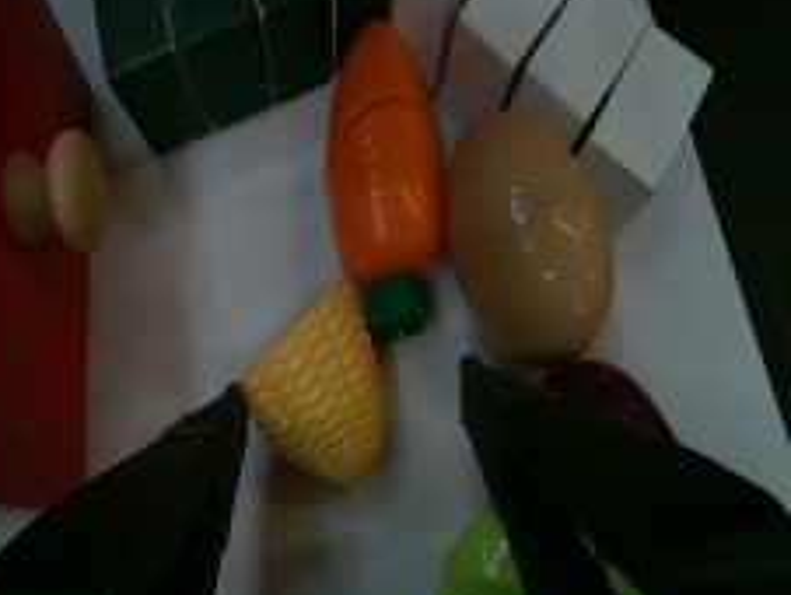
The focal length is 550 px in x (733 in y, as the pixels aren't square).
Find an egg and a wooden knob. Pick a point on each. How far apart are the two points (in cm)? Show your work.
Egg: at (537, 239), depth ≈ 13.5 cm
Wooden knob: at (50, 194), depth ≈ 12.5 cm
Gap across the image ≈ 11.5 cm
Depth gap = 13.5 - 12.5 = 1.0 cm
Total distance = sqrt(gap across the image^2 + depth gap^2) = sqrt(11.5^2 + 1.0^2) = 11.5 cm
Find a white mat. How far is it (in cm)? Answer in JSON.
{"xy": [155, 351], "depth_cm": 17.3}
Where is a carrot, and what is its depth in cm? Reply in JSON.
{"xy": [383, 159], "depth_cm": 14.6}
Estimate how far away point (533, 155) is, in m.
0.139
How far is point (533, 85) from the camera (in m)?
0.150
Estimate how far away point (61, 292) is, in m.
0.155
